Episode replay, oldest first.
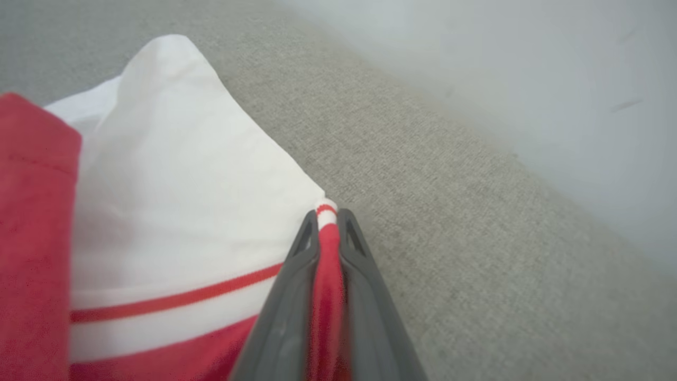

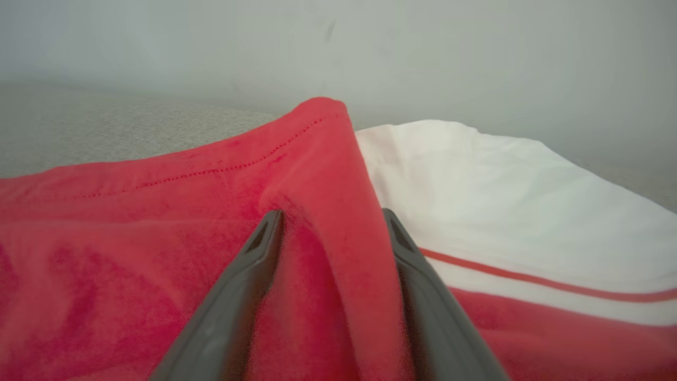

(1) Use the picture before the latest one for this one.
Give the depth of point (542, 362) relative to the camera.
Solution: Looks like 7.6 cm.
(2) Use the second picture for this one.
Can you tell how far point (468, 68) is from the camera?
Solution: Looks like 22.2 cm.
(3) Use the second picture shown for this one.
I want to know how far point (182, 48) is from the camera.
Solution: I'd estimate 27.6 cm.
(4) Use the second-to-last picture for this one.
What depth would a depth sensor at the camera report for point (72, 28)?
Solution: The depth is 14.2 cm.
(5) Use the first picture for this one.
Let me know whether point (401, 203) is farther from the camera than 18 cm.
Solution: No.
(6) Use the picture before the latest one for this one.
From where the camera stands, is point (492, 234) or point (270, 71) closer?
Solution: Going with point (492, 234).
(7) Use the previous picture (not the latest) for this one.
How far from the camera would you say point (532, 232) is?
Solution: Its depth is about 9.7 cm.
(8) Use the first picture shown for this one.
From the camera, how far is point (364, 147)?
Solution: About 11.2 cm.
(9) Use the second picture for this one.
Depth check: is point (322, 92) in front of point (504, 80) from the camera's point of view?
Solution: No.
